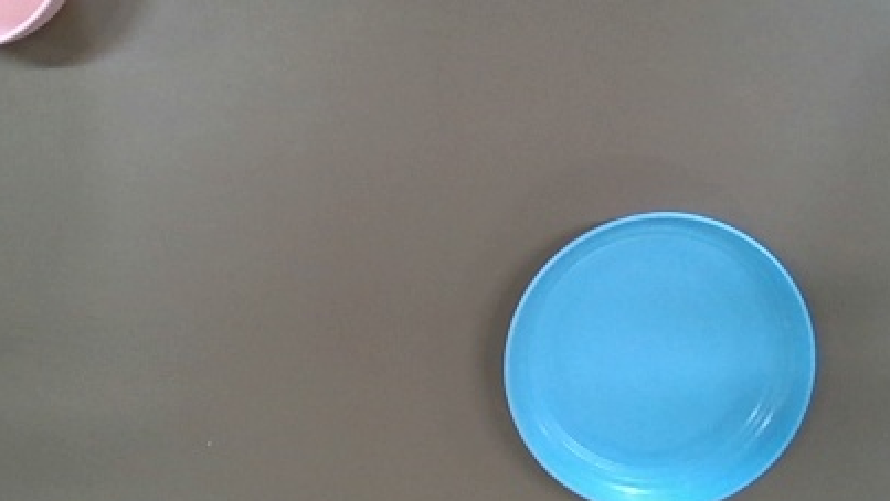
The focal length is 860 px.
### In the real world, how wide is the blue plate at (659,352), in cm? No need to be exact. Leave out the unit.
20

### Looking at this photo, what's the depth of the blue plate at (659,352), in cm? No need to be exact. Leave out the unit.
56

